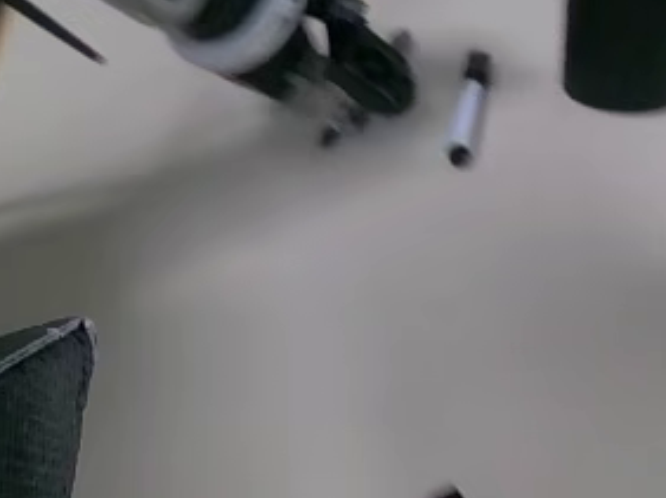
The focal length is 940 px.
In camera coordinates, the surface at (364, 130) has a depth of 425 mm.
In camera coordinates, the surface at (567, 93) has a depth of 452 mm.
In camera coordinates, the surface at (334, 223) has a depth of 358 mm.
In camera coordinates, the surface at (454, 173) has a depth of 389 mm.
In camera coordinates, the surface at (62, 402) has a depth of 89 mm.
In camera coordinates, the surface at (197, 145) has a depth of 416 mm.
